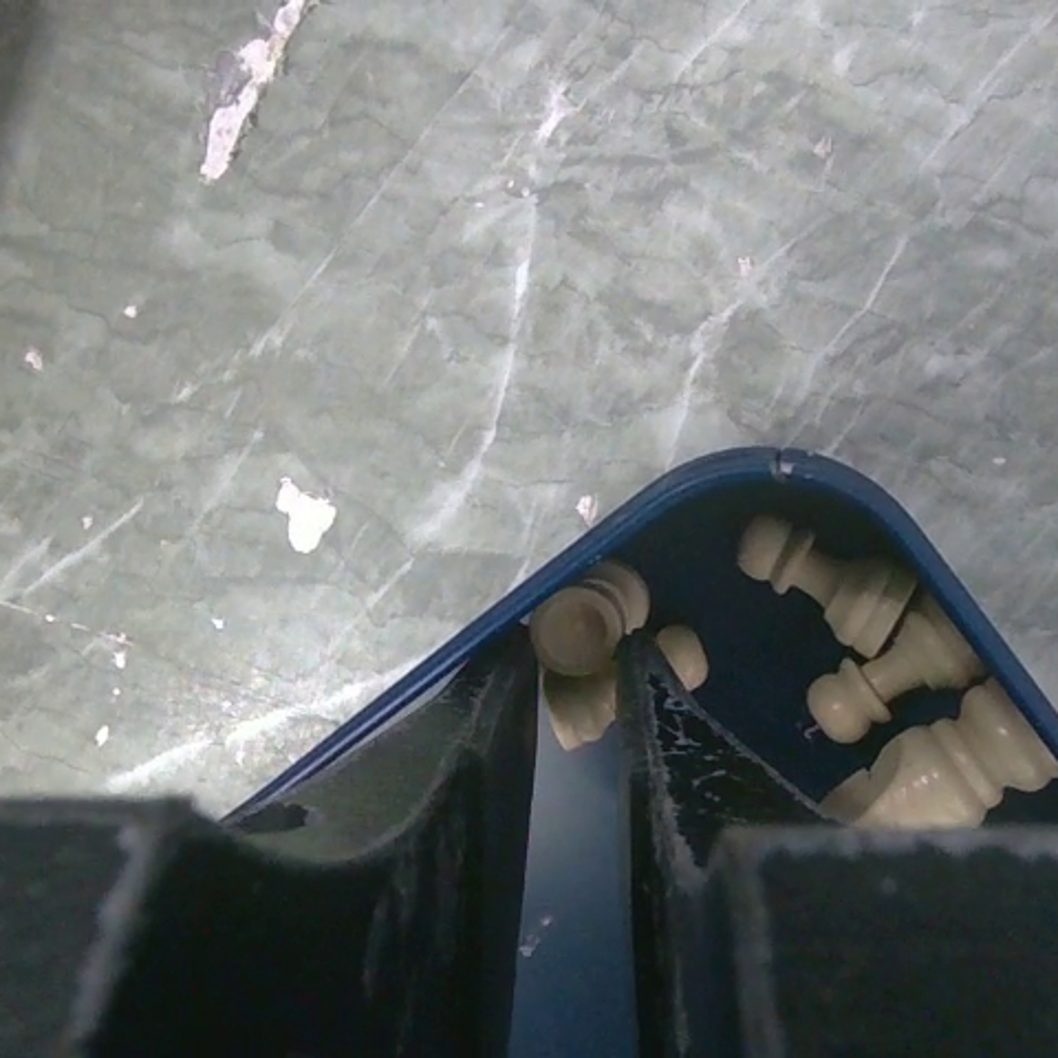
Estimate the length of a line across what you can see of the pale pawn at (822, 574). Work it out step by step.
True size ≈ 2.8 cm
Edges: (747, 527), (898, 622)
Size in pixels = √((898 − 747)² + (622 − 527)²) = 178 px
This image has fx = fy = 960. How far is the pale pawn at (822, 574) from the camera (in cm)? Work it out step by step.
Depth = focal length × true size ÷ size in pixels = 960 × 2.8 ÷ 178 = 15.1 cm
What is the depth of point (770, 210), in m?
0.162
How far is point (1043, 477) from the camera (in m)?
0.158
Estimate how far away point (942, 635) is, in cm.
14.6
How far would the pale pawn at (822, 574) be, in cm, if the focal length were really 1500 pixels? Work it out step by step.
Depth = focal length × true size ÷ size in pixels = 1500 × 2.8 ÷ 178 = 23.6 cm
